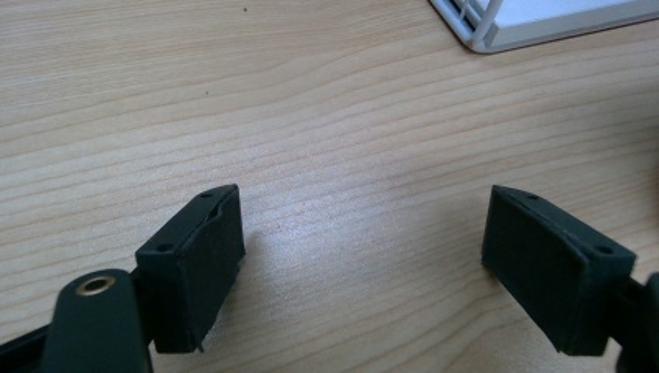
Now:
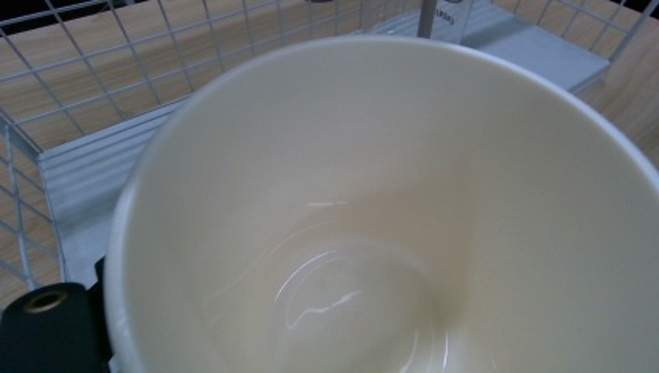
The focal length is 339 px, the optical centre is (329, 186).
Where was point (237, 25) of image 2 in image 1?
out of view
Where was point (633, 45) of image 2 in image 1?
out of view
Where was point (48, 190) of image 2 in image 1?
out of view
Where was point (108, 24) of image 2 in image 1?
out of view
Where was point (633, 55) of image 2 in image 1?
out of view
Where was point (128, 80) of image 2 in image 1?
out of view
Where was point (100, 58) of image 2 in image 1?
out of view
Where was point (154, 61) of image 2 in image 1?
out of view
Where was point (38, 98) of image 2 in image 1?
out of view
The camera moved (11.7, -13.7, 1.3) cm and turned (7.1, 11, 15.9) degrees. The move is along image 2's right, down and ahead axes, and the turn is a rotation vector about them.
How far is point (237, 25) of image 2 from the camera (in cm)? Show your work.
In image 1: out of view, so can't triangulate
Depth ≈ 32.7 cm
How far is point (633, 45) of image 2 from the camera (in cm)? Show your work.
In image 1: out of view, so can't triangulate
Depth ≈ 31.2 cm
